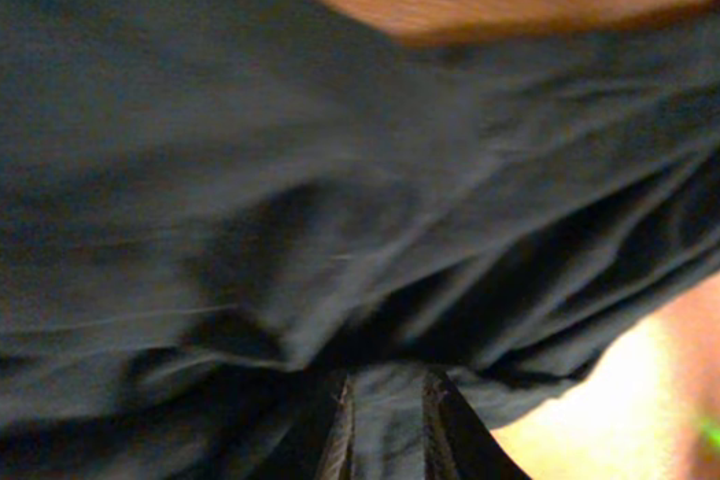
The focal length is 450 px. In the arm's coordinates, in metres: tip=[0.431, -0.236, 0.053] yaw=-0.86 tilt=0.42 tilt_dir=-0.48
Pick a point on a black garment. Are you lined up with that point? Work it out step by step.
Black garment: pixel (276, 200)
Where the gripper would land: (330, 298)
Error right in the image: about -0.014 m
Error up in the image: about 0.030 m
Image right, in the arm's axes = (cos(yaw), sin(yaw)) = (cos(-0.86), sin(-0.86)) = (0.652, -0.758)
Image up, in the arm's axes = (-sin(yaw), cos(yaw)) = (0.758, 0.652)
Move = error right * image right + error up * image up = -0.014 * (0.652, -0.758) + 0.030 * (0.758, 0.652) = (0.014, 0.030) m
Target = tip + move = (0.431, -0.236) + (0.014, 0.030) = (0.445, -0.206) m
Distance to move = sqrt(0.014^2 + 0.030^2) = 0.033 m
Lined up (within 0.02 m)? 0.033 >= 0.02, so no
